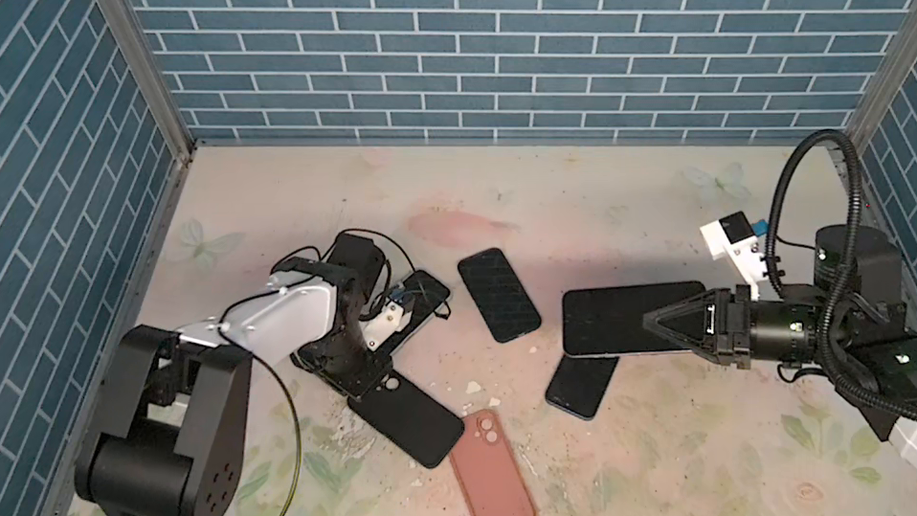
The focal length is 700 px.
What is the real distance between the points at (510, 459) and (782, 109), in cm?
76.3
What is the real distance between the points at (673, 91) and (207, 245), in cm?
79.6
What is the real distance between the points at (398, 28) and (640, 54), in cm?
38.6
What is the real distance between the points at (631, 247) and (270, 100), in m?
0.653
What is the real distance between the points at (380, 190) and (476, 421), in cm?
43.3
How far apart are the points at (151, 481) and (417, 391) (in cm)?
47.4
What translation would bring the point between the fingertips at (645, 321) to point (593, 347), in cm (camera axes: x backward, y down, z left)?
-0.7, 2.8, 5.1
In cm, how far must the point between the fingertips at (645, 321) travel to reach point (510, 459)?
29.9
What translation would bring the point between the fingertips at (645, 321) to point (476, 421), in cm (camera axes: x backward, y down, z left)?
-20.4, 16.3, 17.5
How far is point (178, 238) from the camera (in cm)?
111.2
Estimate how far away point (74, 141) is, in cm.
95.4
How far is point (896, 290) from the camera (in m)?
0.587
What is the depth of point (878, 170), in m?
1.219
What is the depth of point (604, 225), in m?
1.129
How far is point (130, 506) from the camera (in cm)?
47.6
